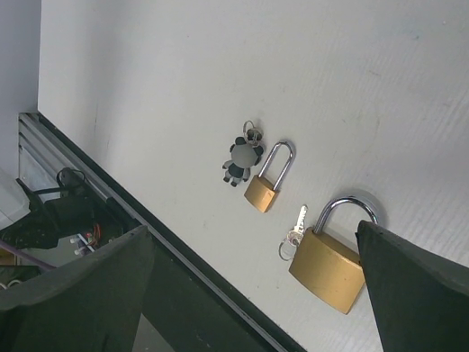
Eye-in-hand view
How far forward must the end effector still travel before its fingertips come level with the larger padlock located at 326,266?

6cm

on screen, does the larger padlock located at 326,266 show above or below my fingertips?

below

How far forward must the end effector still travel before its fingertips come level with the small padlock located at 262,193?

13cm

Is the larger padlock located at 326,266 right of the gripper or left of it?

right

